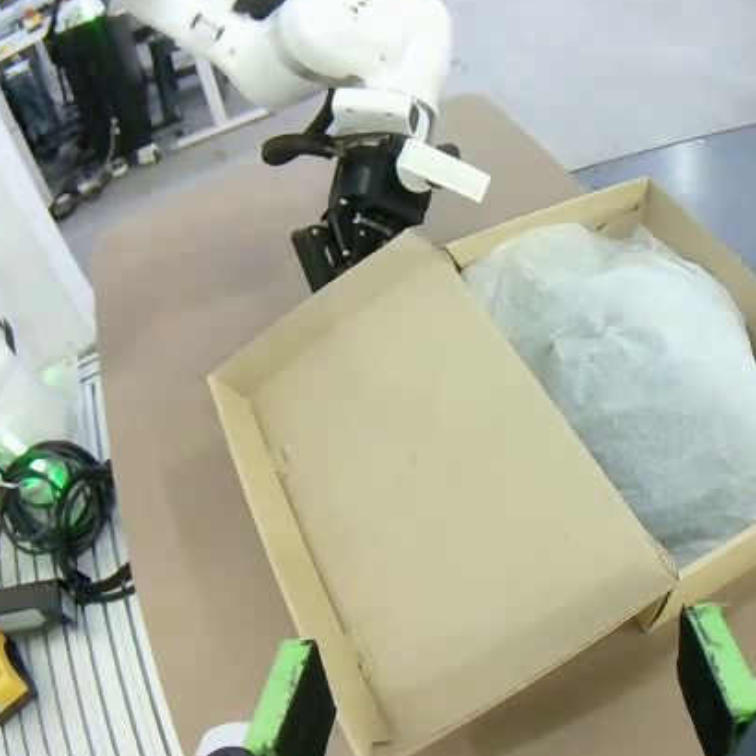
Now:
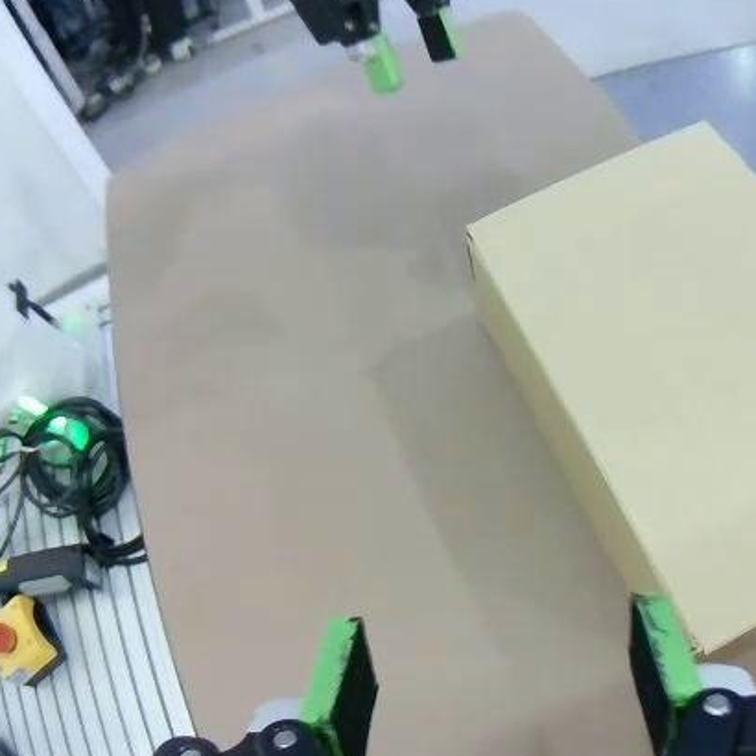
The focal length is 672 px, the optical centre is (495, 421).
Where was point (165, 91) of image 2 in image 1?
[131, 193]
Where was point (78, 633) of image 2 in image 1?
[50, 669]
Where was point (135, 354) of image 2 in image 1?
[118, 397]
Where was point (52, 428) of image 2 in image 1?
[33, 467]
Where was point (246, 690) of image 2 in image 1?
[227, 703]
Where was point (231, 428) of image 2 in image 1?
[214, 457]
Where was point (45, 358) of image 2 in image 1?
[30, 399]
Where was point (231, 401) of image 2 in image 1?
[214, 433]
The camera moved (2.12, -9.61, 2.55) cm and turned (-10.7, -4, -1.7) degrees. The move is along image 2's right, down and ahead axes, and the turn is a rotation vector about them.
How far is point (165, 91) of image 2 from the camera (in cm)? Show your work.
In image 1: (131, 193)
Lens distortion: too large to triangulate
Estimated depth ~ 216.2 cm
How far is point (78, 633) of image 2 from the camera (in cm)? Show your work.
In image 1: (50, 669)
Lens distortion: too large to triangulate
Estimated depth ~ 61.9 cm
